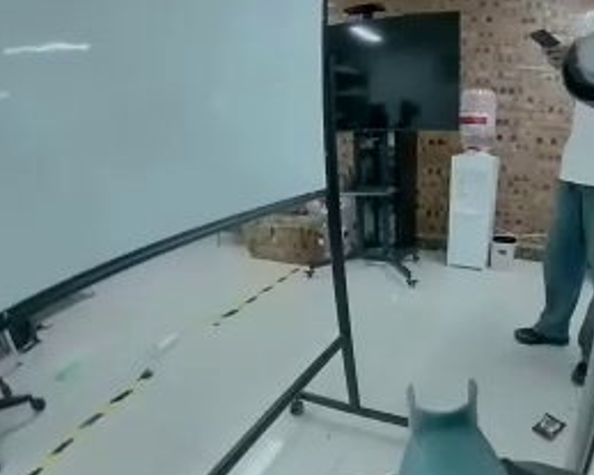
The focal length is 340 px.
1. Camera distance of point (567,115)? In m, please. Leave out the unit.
1.900
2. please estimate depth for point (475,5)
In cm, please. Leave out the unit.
211.3
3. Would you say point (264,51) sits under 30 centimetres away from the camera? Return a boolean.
False
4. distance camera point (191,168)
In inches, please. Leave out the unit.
22.1
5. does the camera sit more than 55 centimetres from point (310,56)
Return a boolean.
True
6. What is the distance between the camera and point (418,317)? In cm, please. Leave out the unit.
172.3
